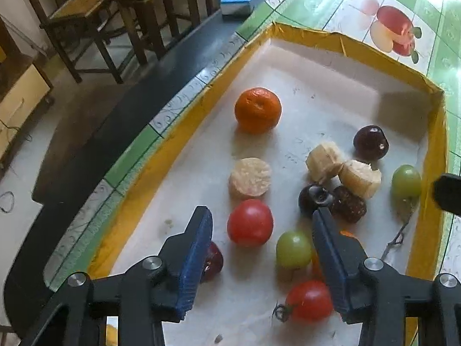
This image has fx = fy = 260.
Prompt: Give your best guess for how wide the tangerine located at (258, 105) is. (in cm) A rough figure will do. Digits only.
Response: 4

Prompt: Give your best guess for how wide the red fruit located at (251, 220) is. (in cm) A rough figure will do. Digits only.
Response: 3

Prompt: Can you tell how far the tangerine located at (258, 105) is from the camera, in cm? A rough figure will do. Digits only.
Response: 19

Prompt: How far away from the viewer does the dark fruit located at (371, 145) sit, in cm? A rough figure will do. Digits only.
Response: 20

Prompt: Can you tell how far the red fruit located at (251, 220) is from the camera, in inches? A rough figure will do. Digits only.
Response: 6

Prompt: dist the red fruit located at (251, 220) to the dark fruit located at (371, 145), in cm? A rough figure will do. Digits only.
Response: 11

